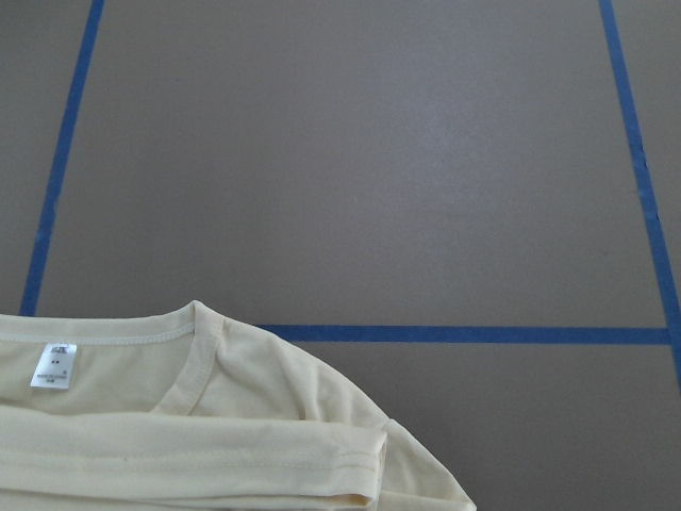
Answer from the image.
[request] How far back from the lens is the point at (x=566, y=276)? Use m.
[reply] Approx. 0.305 m
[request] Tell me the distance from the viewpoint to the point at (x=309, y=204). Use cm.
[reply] Approx. 32.3 cm
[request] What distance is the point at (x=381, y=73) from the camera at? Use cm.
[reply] Approx. 36.1 cm
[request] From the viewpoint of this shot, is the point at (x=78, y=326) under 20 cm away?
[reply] No
